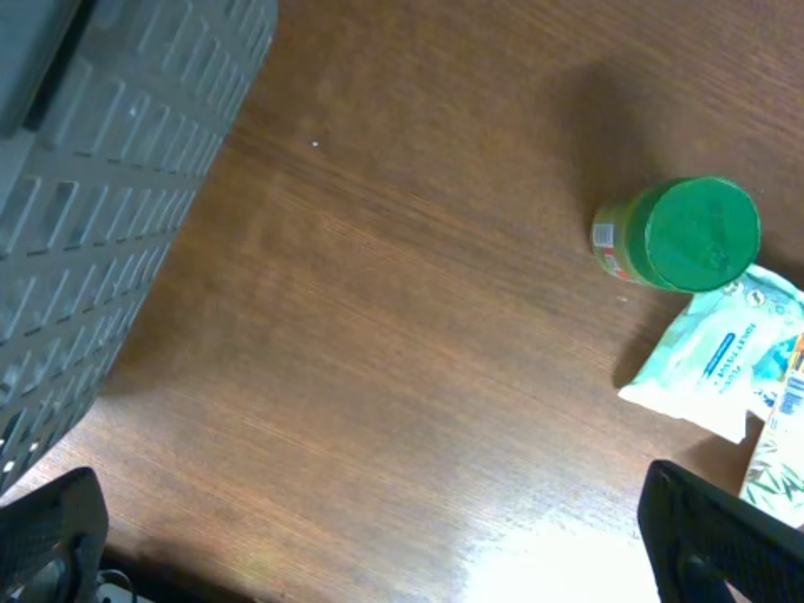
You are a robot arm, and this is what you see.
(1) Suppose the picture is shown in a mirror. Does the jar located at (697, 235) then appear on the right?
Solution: no
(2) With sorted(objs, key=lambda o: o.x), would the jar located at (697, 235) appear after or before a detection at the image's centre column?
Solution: after
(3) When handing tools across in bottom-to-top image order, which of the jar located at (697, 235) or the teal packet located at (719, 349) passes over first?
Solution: the teal packet
